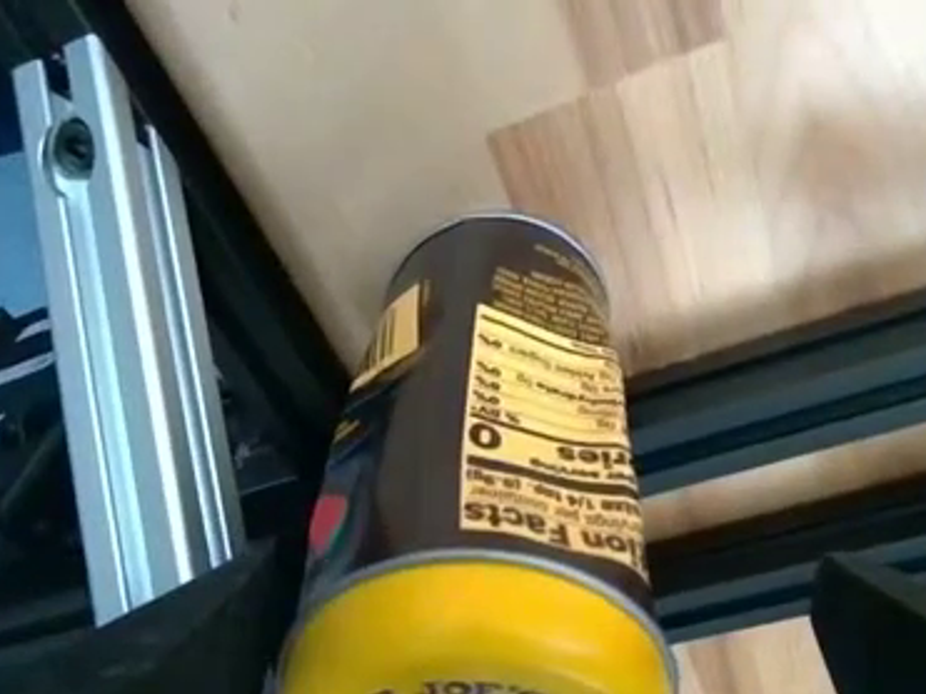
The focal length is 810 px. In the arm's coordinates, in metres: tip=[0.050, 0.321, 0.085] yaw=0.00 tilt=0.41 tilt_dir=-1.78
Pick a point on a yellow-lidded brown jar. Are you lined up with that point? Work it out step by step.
Yellow-lidded brown jar: at (482, 575)
Where the gripper would land: (558, 584)
Gap right in the picture ~ -0.009 m
Gap up in the picture ~ 0.013 m
Picture right, in the arm's axes = (cos(yaw), sin(yaw)) = (cos(0.00), sin(0.00)) = (1.000, 0.000)
Picture up, in the arm's axes = (-sin(yaw), cos(yaw)) = (0.000, 1.000)
Move = gap right * picture right + gap up * picture up = -0.009 * (1.000, 0.000) + 0.013 * (0.000, 1.000) = (-0.009, 0.013) m
Goal = tip + move = (0.050, 0.321) + (-0.009, 0.013) = (0.041, 0.334) m
Distance to move = sqrt((-0.009)**2 + 0.013**2) = 0.016 m
Lined up (within 0.02 m)? 0.016 < 0.02, so yes
